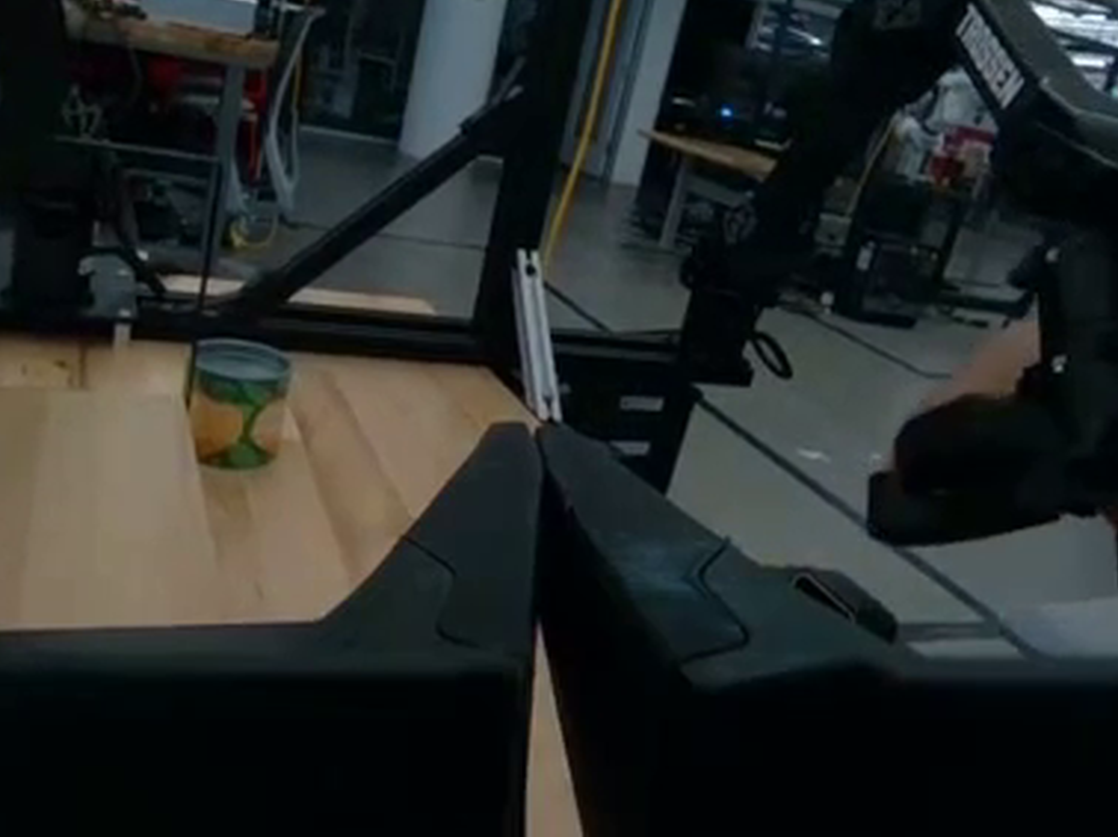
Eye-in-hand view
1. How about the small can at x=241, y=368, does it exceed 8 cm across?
Nope
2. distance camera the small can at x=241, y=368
57.4 cm
